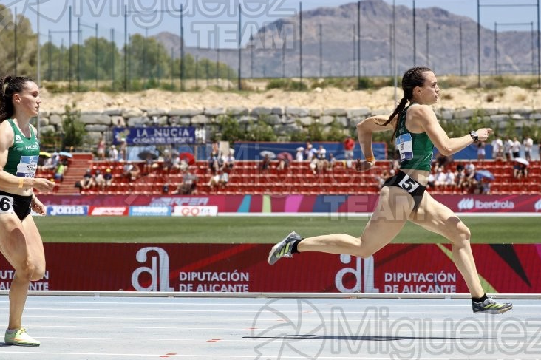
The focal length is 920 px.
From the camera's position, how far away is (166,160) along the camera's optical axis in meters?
47.0

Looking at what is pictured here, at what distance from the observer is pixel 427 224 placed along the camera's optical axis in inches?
315

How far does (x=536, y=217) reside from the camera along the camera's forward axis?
3610 centimetres

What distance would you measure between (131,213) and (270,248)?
93.7ft

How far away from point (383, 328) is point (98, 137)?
55.3 metres

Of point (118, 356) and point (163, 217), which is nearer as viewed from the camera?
point (118, 356)

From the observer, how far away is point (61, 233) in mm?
28967

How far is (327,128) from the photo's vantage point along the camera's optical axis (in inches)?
2427

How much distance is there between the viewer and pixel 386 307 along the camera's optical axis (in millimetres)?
10865

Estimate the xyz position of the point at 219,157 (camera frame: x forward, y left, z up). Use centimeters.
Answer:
(4643, 259, 112)

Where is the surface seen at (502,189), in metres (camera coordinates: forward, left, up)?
(43.40, -11.00, -0.45)

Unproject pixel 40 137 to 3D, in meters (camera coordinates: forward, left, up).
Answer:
(59.57, 14.88, 2.77)

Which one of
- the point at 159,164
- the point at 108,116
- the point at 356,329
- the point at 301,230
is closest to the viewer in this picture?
the point at 356,329

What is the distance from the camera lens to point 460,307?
10.8 metres

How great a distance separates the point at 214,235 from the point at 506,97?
41.5 metres

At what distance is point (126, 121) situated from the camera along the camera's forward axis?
209 feet

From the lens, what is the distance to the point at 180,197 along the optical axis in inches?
1601

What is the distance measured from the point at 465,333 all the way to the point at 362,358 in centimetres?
165

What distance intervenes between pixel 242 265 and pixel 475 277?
512 cm

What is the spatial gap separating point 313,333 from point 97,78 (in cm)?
7280

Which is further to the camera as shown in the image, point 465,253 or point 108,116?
point 108,116

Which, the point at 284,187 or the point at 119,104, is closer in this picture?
the point at 284,187

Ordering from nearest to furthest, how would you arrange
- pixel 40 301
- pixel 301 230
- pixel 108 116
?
pixel 40 301, pixel 301 230, pixel 108 116
